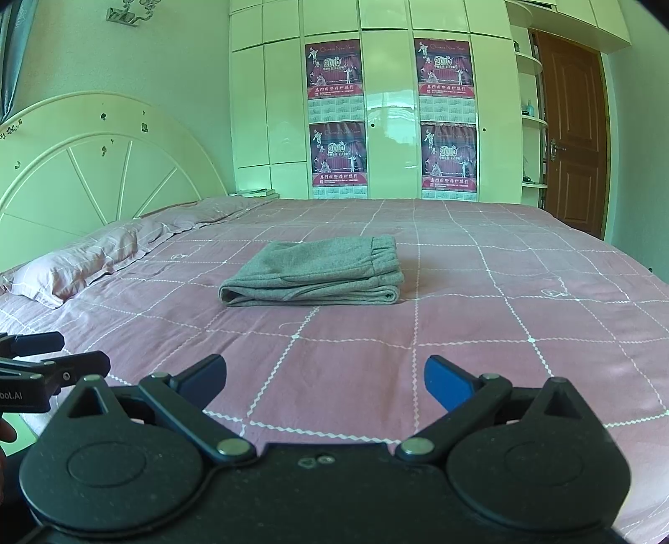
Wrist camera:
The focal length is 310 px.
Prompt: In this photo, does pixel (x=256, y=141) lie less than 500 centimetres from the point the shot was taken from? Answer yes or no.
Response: Yes.

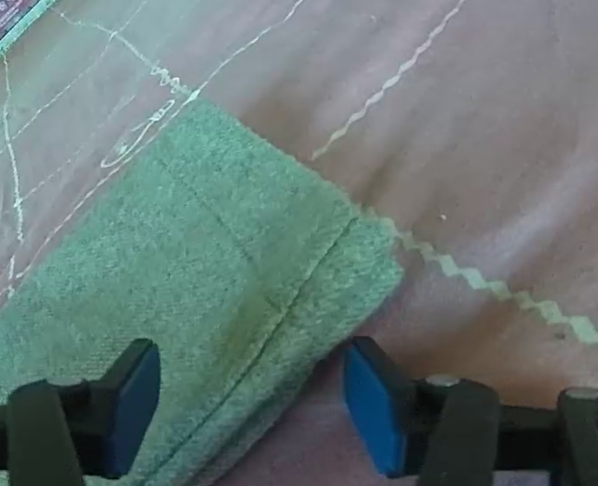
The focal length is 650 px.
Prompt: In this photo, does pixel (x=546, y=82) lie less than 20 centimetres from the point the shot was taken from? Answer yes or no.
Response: Yes.

